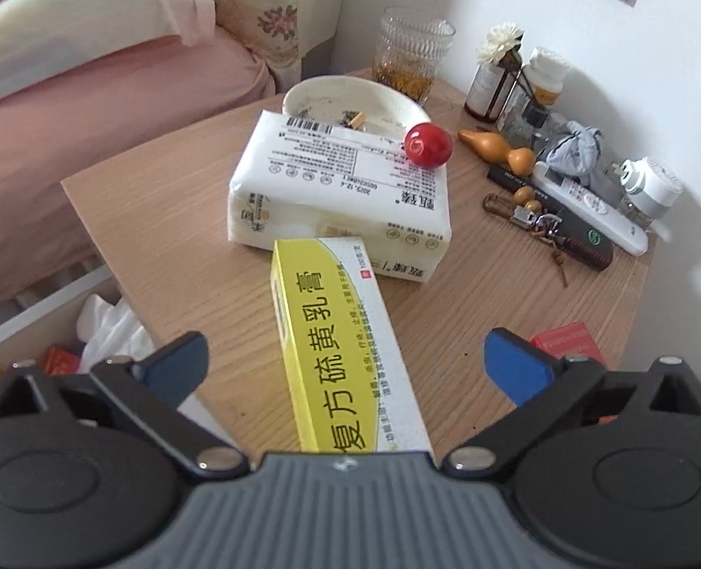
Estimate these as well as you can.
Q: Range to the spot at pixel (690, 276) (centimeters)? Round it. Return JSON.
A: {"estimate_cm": 42}
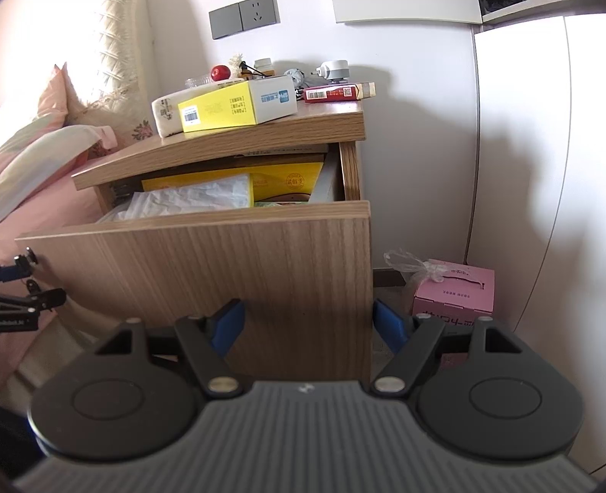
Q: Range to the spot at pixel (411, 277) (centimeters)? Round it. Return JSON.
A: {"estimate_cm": 54}
